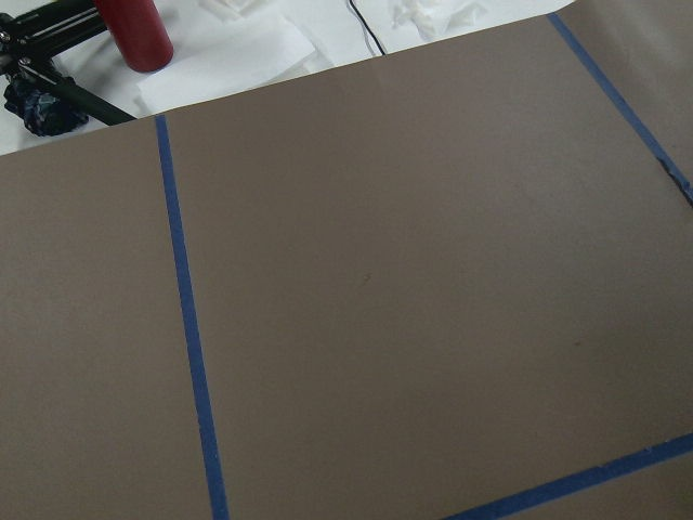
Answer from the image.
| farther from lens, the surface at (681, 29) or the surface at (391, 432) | The surface at (681, 29) |
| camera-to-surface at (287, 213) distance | 41.4cm |
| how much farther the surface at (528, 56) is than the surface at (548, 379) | 13.7cm |
